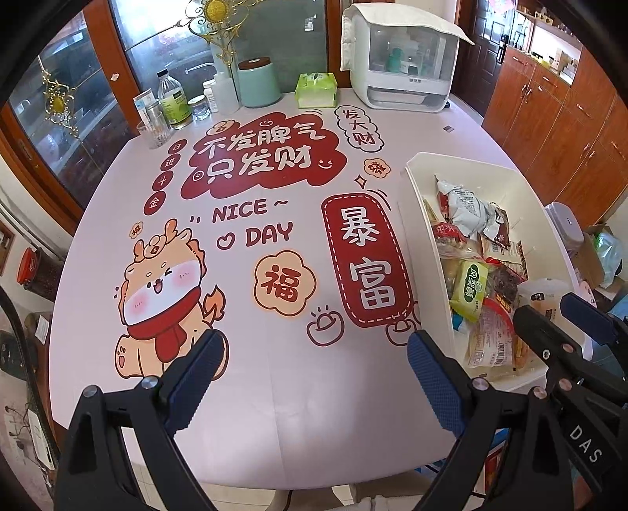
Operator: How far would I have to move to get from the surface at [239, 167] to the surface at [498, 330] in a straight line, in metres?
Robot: 0.493 m
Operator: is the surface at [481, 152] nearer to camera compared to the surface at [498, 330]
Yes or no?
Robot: No
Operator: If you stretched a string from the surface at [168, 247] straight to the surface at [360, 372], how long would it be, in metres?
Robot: 0.341 m
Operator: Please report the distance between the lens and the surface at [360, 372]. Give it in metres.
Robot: 0.253 m
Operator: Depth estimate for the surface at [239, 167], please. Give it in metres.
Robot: 0.423 m
